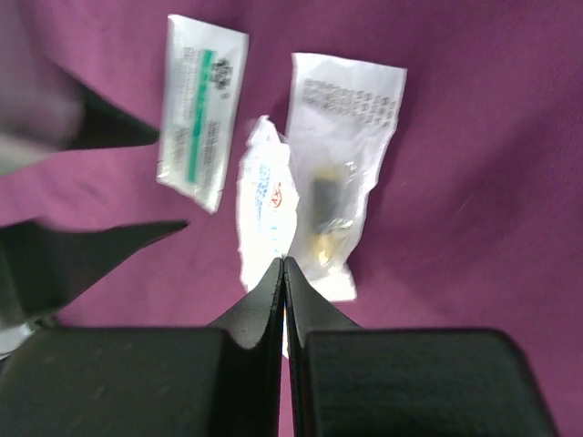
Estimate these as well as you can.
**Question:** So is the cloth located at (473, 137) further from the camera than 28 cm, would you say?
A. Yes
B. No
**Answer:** B

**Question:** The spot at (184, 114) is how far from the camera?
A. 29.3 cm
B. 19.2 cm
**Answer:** B

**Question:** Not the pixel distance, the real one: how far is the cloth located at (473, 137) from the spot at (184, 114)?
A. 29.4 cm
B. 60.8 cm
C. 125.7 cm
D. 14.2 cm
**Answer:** D

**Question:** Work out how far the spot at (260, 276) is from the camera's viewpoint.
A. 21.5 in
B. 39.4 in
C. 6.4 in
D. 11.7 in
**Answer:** C

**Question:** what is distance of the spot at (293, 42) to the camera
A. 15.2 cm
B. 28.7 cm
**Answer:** A

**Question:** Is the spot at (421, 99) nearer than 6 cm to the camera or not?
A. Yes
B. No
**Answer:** B

